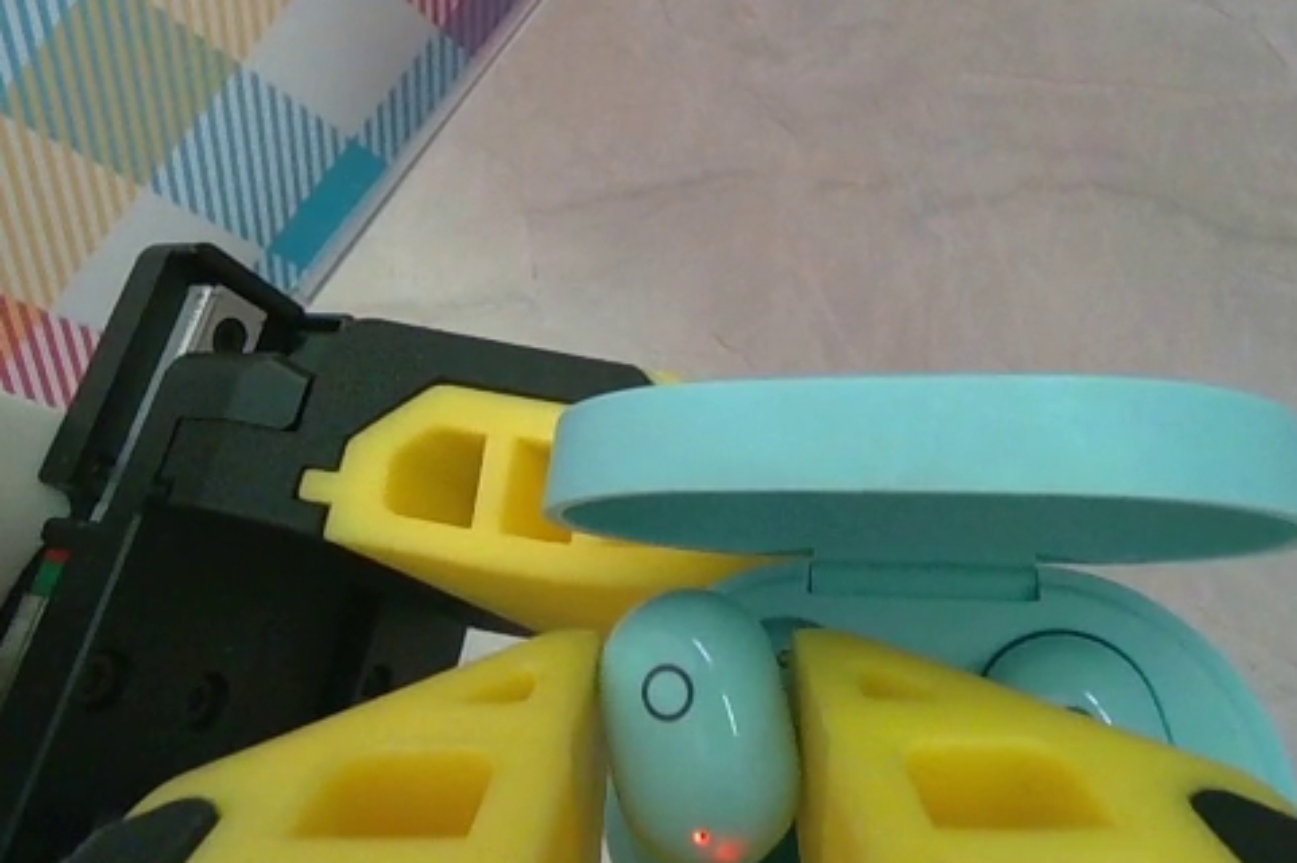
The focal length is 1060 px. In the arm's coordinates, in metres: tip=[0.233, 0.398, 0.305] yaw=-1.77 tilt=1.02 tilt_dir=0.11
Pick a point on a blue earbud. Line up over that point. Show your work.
Blue earbud: pixel (694, 699)
Going straight down, the gripper lands at: (694, 686)
Offset right in the picture ≈ 0.006 m
Offset up in the picture ≈ -0.003 m
Picture right, in the arm's axes = (cos(yaw), sin(yaw)) = (cos(-1.77), sin(-1.77)) = (-0.198, -0.980)
Picture up, in the arm's axes = (-sin(yaw), cos(yaw)) = (0.980, -0.198)
Move = offset right × picture right + offset up × picture up = 0.006 × (-0.198, -0.980) + (-0.003) × (0.980, -0.198) = (-0.004, -0.005) m
New position = tip + move = (0.233, 0.398) + (-0.004, -0.005) = (0.229, 0.393) m
Length of the move = √((-0.004)² + (-0.005)²) = 0.006 m
Lined up to begin with (within 0.02 m)? 0.006 < 0.02, so yes
